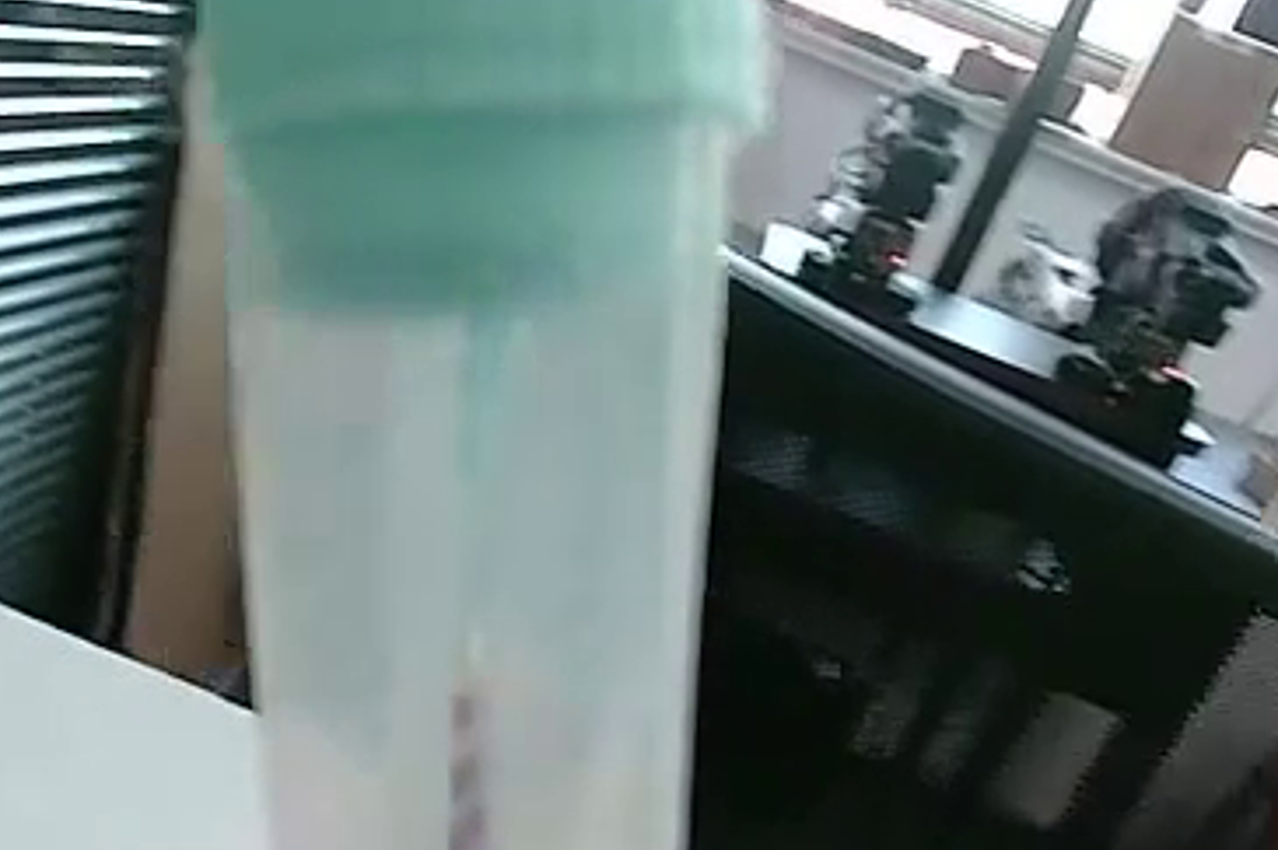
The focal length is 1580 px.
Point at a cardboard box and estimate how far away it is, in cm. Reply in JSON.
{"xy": [1206, 96], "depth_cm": 190.9}
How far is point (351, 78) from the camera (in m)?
0.098
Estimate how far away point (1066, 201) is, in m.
1.946
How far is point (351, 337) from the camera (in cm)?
10.5
